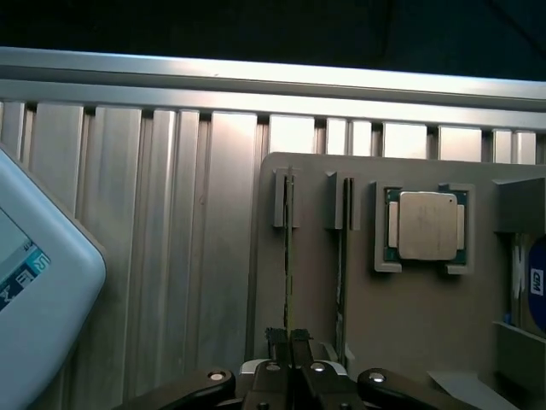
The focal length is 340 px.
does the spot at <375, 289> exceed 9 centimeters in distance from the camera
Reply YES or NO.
YES
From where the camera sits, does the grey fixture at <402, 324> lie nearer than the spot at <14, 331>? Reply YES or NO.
NO
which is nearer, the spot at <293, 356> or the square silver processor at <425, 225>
the spot at <293, 356>
